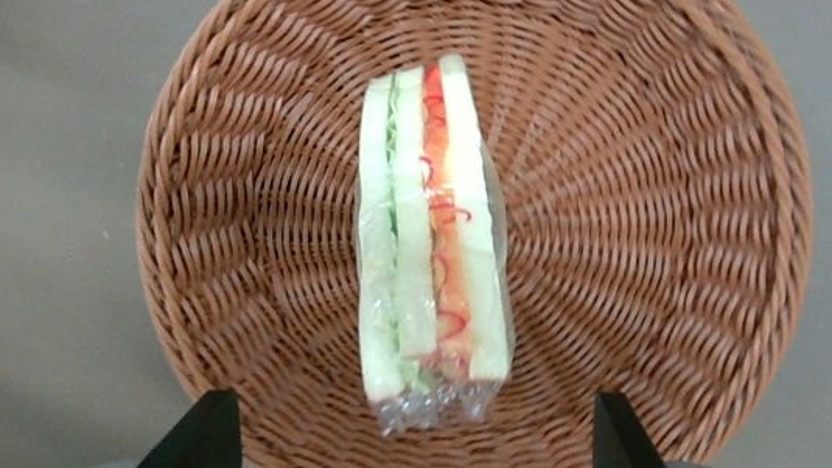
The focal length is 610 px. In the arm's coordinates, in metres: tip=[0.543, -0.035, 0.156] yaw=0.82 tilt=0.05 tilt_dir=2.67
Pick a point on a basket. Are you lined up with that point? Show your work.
Basket: at (636, 108)
Where the gripper would land: (428, 363)
Offset right in the image ≈ 0.094 m
Offset up in the image ≈ 0.085 m
Image right, in the arm's axes = (cos(yaw), sin(yaw)) = (cos(0.82), sin(0.82)) = (0.682, 0.731)
Image up, in the arm's axes = (-sin(yaw), cos(yaw)) = (-0.731, 0.682)
Move = offset right × image right + offset up × image up = 0.094 × (0.682, 0.731) + 0.085 × (-0.731, 0.682) = (0.002, 0.127) m
New position = tip + move = (0.543, -0.035) + (0.002, 0.127) = (0.545, 0.092) m
Length of the move = √(0.002² + 0.127²) = 0.127 m
Lined up (within 0.02 m)? 0.127 ≥ 0.02, so no
